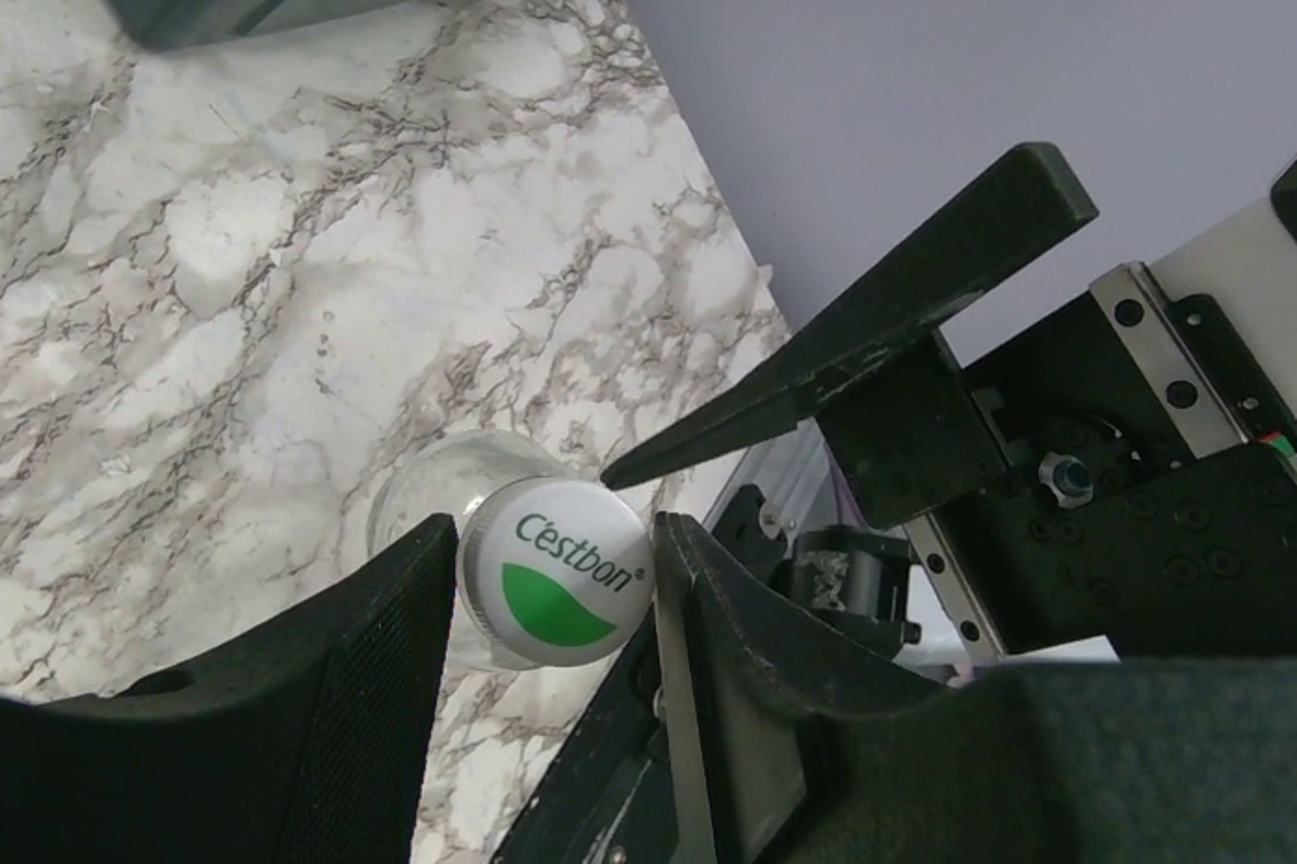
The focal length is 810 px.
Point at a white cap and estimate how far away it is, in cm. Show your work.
Pixel: (554, 547)
Opposite edges: (549, 663), (562, 478)
Size in the image = √((562 - 549)² + (663 - 478)²) = 185 px
True size ≈ 3.1 cm
Depth = focal length × true size / size in the image = 810 × 3.1 / 185 = 13.6 cm
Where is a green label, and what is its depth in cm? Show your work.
Pixel: (554, 617)
Opposite edges: (503, 578), (589, 642)
Size in the image = √((589 - 503)² + (642 - 578)²) = 107 px
True size ≈ 1.8 cm
Depth = focal length × true size / size in the image = 810 × 1.8 / 107 = 13.6 cm
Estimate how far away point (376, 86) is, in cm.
44.1
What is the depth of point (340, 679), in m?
0.08
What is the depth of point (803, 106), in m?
0.64
